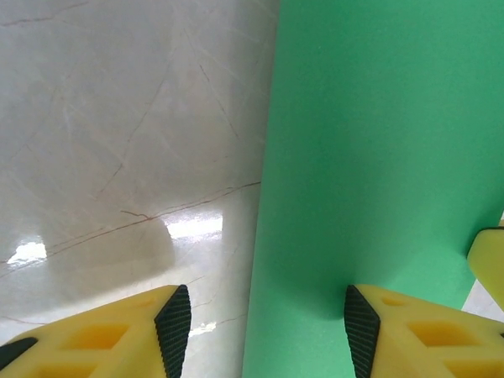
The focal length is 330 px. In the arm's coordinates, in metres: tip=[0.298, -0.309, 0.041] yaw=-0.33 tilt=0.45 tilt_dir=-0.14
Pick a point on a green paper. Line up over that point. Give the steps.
Green paper: pixel (404, 112)
Spot straight below the gripper: (266, 302)
Error right in the picture ≈ 0.034 m
Error up in the picture ≈ 0.052 m
Picture right, in the arm's axes = (cos(yaw), sin(yaw)) = (cos(-0.33), sin(-0.33)) = (0.946, -0.324)
Picture up, in the arm's axes = (-sin(yaw), cos(yaw)) = (0.324, 0.946)
Move = error right × picture right + error up × picture up = 0.034 × (0.946, -0.324) + 0.052 × (0.324, 0.946) = (0.049, 0.038) m
Goal = tip + move = (0.298, -0.309) + (0.049, 0.038) = (0.347, -0.271) m
Distance to move = √(0.049² + 0.038²) = 0.062 m
Lined up already (within 0.02 m)? 0.062 ≥ 0.02, so no
